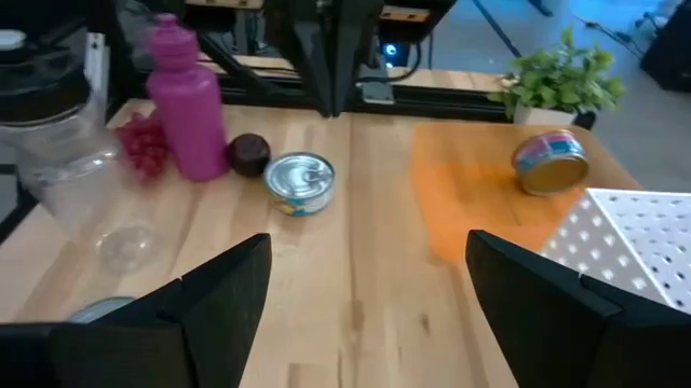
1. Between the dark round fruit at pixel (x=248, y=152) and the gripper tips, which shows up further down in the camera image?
the gripper tips
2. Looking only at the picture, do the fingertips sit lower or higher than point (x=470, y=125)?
lower
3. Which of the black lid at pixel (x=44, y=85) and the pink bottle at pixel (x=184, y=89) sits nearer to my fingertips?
the black lid
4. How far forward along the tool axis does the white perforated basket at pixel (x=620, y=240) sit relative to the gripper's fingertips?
5.8 in
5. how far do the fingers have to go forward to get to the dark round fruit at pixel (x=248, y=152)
13.1 in
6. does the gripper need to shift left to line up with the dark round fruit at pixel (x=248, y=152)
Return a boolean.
true
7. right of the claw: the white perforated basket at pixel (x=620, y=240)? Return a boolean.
true
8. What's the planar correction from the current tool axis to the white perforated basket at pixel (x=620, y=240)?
8.1 in to the right, 3.0 in down
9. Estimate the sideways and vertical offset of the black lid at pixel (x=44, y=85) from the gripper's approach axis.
8.0 in to the left, 1.6 in up
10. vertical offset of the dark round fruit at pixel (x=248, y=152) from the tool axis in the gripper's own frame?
2.2 in down
